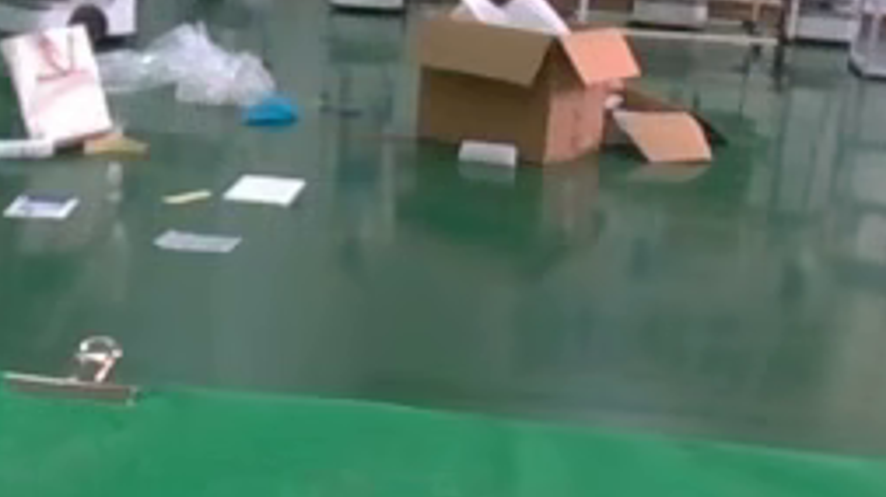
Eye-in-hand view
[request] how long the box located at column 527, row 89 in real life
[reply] 0.57 meters
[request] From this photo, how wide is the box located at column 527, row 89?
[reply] 0.34 meters
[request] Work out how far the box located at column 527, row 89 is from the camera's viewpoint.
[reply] 4.00 meters
